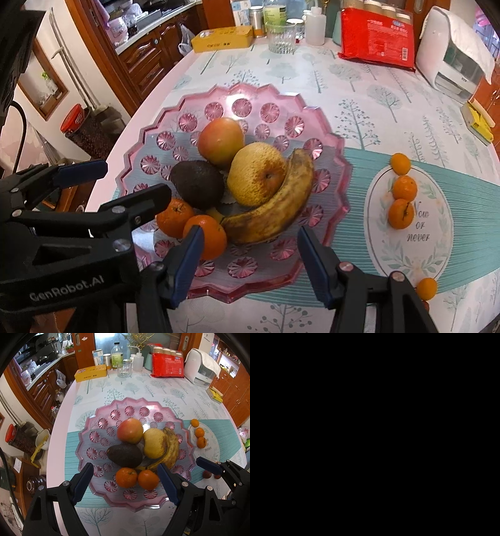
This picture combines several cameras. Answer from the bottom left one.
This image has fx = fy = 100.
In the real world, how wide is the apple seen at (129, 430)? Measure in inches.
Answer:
2.4 in or so.
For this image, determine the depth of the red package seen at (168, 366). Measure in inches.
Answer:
Roughly 15.9 in.
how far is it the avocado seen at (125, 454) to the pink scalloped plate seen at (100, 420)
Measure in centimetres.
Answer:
approx 11.0 cm
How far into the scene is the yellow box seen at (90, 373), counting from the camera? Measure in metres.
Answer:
Somewhere near 0.409 m.
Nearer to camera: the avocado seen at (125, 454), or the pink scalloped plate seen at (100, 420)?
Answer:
That would be the avocado.
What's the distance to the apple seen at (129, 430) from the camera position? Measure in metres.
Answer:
Looks like 0.212 m.
